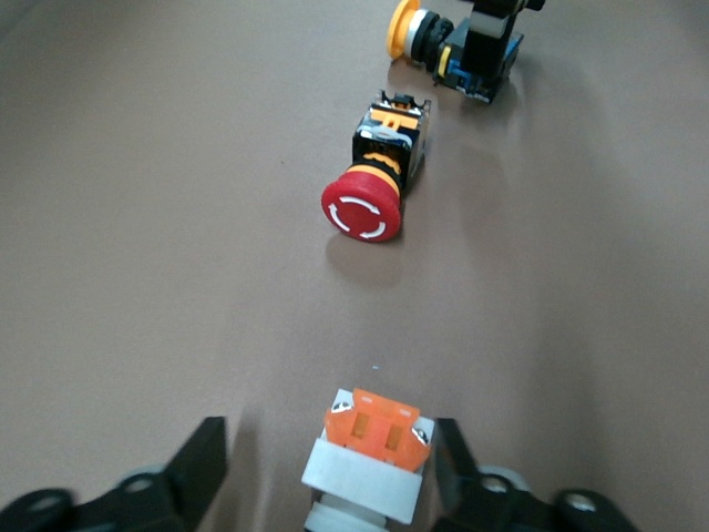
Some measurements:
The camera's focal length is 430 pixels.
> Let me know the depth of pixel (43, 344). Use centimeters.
19.0
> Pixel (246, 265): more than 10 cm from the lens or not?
yes
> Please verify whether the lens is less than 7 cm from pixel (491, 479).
no
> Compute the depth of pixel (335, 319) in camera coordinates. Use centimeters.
19.5
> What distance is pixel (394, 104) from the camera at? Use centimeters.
22.4
